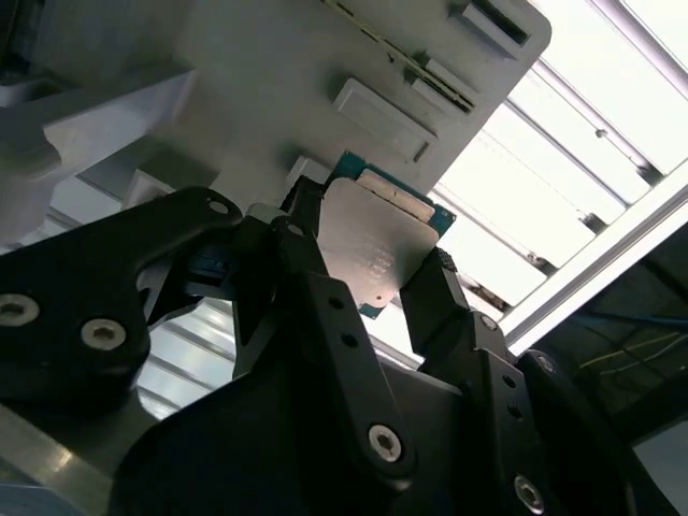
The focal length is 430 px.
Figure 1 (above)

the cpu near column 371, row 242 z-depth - 5.9 inches.
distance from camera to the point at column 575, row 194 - 10.0 inches.
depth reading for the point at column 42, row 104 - 4.9 inches.
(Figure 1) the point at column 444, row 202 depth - 10.2 inches.
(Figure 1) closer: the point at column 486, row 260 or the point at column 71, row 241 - The point at column 71, row 241.
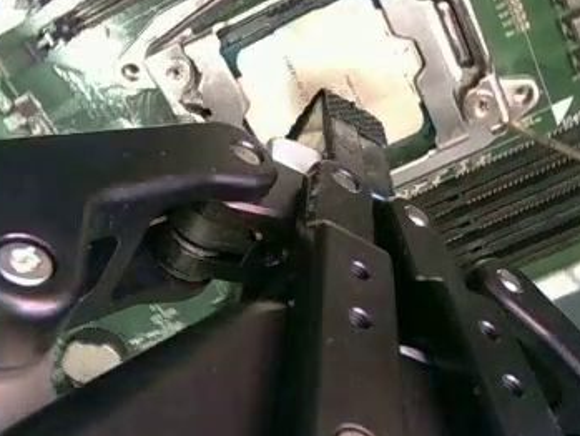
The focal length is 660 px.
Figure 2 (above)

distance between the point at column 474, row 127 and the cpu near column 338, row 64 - 1.8 inches.
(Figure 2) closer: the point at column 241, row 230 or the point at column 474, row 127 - The point at column 241, row 230.
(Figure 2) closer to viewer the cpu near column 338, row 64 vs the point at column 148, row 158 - The point at column 148, row 158.
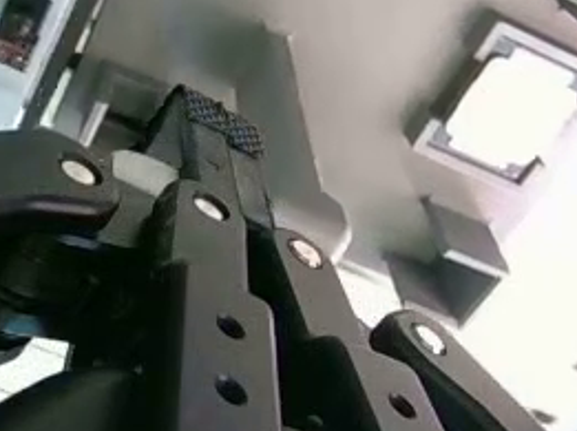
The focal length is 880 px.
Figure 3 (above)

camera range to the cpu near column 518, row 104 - 14.9 inches.
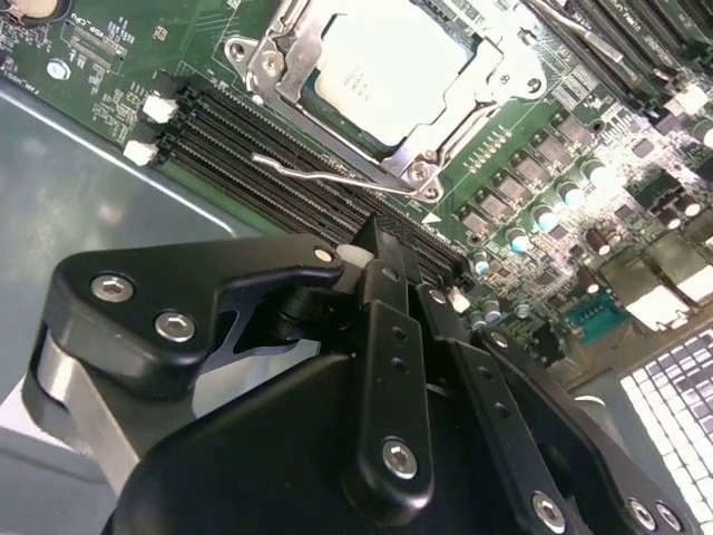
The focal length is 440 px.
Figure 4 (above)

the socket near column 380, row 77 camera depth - 6.2 inches.
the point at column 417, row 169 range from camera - 7.1 inches.
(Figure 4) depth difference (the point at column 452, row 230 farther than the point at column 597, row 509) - 4.8 inches.
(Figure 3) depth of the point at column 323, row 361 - 4.2 inches.
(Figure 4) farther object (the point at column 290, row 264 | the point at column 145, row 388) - The point at column 290, row 264.
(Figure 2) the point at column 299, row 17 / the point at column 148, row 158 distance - 3.2 inches.
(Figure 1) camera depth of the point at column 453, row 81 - 7.8 inches.
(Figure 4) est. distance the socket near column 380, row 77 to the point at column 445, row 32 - 1.0 inches.
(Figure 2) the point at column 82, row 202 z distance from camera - 3.4 inches.
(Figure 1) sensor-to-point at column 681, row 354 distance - 52.2 inches.
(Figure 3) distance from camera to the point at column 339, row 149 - 15.7 inches.
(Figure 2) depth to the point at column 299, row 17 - 6.6 inches.
